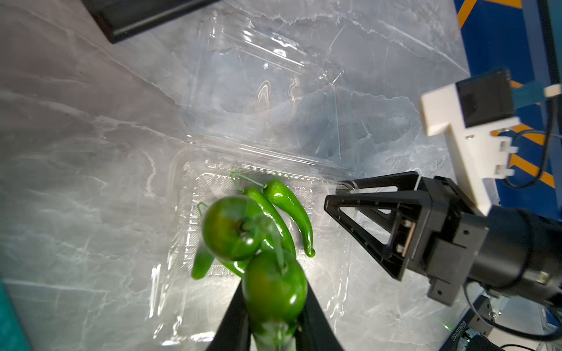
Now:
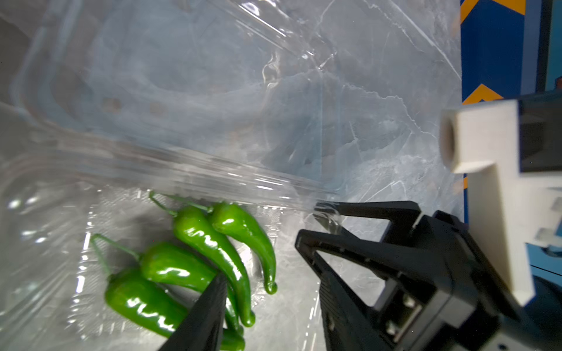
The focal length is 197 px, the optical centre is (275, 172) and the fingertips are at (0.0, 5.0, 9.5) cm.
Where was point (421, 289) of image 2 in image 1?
[413, 211]
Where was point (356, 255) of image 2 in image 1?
[368, 202]
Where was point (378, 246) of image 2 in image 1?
[383, 193]
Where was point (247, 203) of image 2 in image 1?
[288, 184]
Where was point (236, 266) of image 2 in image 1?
[284, 229]
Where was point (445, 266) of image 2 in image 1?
[428, 194]
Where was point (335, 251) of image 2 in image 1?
[354, 203]
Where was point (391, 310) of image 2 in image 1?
[398, 237]
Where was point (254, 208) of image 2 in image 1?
[294, 189]
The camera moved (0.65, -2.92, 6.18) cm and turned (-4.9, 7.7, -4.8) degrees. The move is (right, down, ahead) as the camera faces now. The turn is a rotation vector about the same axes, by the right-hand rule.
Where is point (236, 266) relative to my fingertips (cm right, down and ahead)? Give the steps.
Match in image 1: (284, 229)
Lens distortion: small
With the camera's turn undone = (284, 229) rotated by (4.9, -7.7, 4.8) degrees = (254, 211)
Parallax in y = 211 - 266 = -55 px
Pixels from centre = 211 - 172 = 39 px
Depth = (focal length * move down - pixels from centre * move ahead) / parallax = (197 * (-2.92) - 39 * 6.18) / (-55) = (-575.24 - 241.02) / (-55) = -816.26 / (-55) = 14.8 cm
Right of the camera: about -2.9 cm
Down from the camera: about 6.6 cm
From the fingertips = (right, down, depth) - fingertips = (-2.9, 6.6, 14.8) - (0.0, 5.0, 9.5) = (-2.9, 1.6, 5.3) cm
Would closing now pinch that exact spot? no
